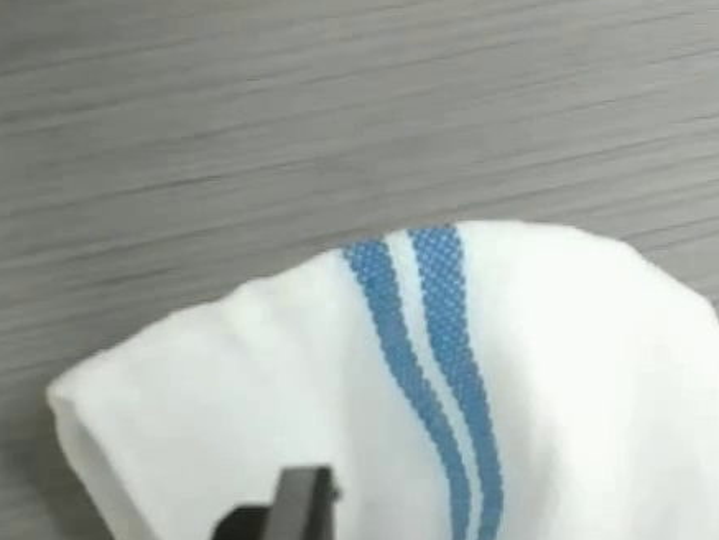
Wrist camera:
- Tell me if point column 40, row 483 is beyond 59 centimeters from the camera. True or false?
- False
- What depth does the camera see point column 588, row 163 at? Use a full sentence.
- Point column 588, row 163 lies at roughly 28.3 centimeters from the camera.
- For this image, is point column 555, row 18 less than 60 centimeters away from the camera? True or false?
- True
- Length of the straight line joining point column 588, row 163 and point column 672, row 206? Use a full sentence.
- The vector from point column 588, row 163 to point column 672, row 206 has a length of 2.4 centimeters.
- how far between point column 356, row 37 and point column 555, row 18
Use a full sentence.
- As the crow flies, point column 356, row 37 to point column 555, row 18 is 4.6 centimeters.
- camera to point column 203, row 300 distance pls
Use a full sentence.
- The picture puts point column 203, row 300 at a depth of 27.2 centimeters.
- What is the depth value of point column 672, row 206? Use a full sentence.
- Point column 672, row 206 lies at roughly 28.7 centimeters from the camera.
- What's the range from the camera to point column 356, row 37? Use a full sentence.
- The camera sees point column 356, row 37 at a depth of 27.3 centimeters.
